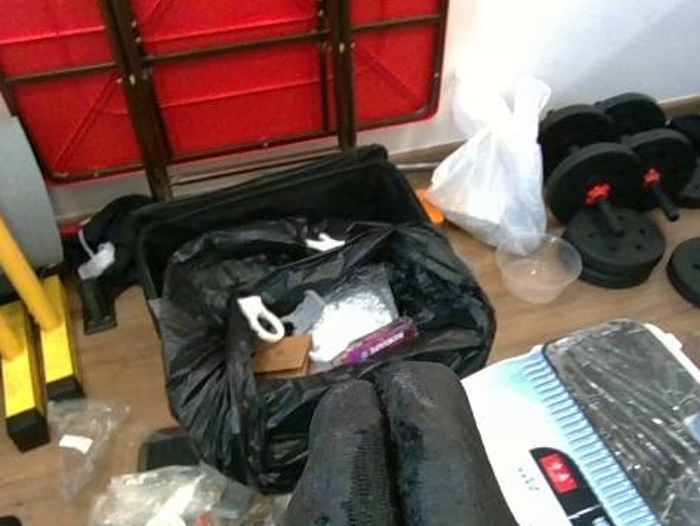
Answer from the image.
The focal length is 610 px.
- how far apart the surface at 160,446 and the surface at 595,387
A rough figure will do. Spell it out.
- Seventy-six centimetres
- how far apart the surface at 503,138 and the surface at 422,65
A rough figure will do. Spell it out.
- Twenty-two centimetres
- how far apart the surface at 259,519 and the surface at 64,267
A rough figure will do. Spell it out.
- Seventy-one centimetres
